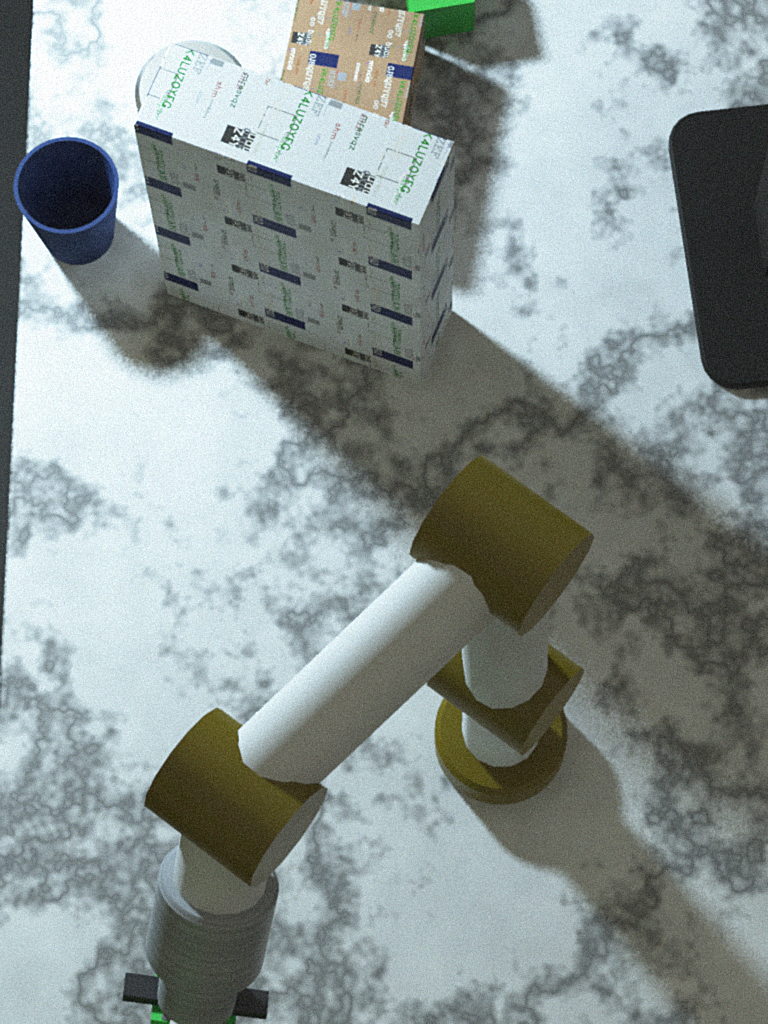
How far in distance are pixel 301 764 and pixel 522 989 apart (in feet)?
1.568

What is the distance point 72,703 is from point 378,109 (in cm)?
48.5

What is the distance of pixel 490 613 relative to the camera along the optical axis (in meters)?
1.780

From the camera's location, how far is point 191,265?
2291 millimetres

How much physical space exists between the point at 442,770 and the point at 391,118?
0.478 m

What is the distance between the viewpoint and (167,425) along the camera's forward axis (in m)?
2.333

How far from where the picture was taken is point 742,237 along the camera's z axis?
2.363 meters

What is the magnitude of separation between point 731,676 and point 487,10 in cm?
54.8

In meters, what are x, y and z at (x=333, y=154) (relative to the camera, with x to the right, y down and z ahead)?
(-0.033, -0.231, 2.082)

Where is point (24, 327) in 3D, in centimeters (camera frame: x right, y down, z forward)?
(-26.3, -13.5, 235.9)

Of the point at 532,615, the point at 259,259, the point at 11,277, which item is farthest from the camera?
the point at 11,277

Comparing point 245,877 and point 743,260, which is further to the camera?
point 743,260

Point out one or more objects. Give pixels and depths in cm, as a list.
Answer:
- cup [69,197]: 238.0 cm

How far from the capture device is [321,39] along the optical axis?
236.4 centimetres

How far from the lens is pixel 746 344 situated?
2.336m

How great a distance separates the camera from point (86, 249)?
7.671 feet

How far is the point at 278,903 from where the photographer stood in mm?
2221

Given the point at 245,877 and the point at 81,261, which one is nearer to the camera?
the point at 245,877
